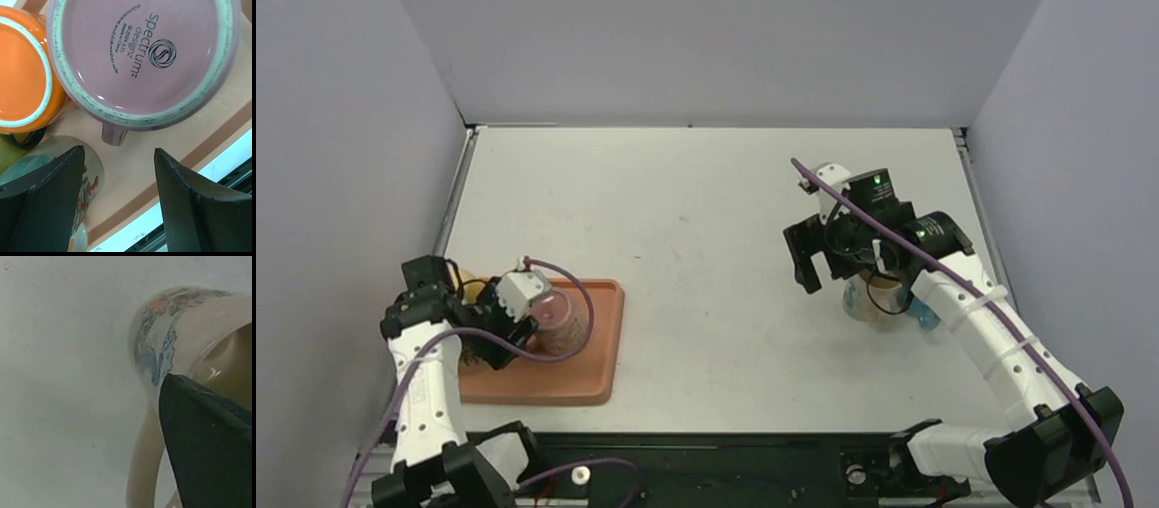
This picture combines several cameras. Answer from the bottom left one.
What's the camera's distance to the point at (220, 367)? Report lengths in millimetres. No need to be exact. Maybe 360 mm.
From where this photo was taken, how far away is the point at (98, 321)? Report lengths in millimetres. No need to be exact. Somewhere near 340 mm.
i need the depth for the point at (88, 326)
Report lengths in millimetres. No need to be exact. The point at (88, 326) sits about 339 mm away.
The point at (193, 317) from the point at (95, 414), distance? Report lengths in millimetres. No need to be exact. Somewhere around 134 mm.
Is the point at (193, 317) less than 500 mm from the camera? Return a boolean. True
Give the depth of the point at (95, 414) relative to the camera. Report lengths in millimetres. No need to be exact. Its depth is about 360 mm.
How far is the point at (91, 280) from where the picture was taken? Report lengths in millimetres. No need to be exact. It's about 330 mm away.
